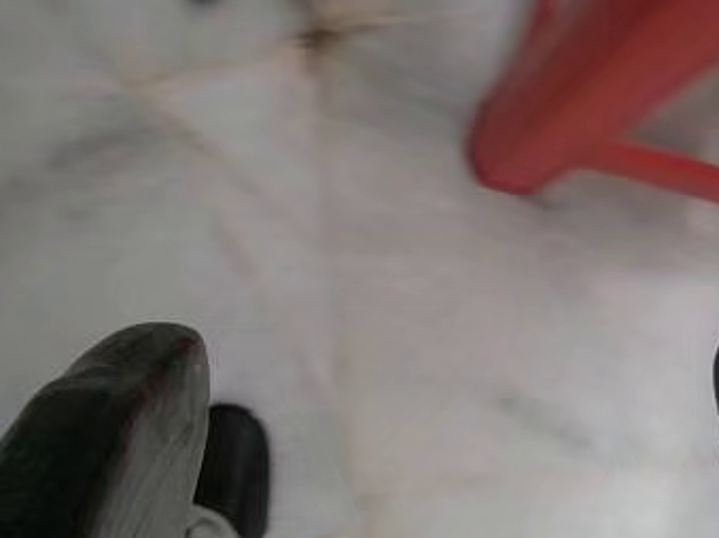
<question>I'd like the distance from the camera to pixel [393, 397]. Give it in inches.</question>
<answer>I'd estimate 26.1 in.</answer>
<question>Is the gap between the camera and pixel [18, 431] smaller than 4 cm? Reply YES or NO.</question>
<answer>NO.</answer>
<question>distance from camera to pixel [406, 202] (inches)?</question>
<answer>Around 26.7 in.</answer>
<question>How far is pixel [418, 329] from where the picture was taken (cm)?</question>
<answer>About 66.6 cm from the camera.</answer>
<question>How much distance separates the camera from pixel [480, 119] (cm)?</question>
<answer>The depth is 65.0 cm.</answer>
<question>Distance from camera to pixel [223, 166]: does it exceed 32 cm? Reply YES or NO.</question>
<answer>YES.</answer>
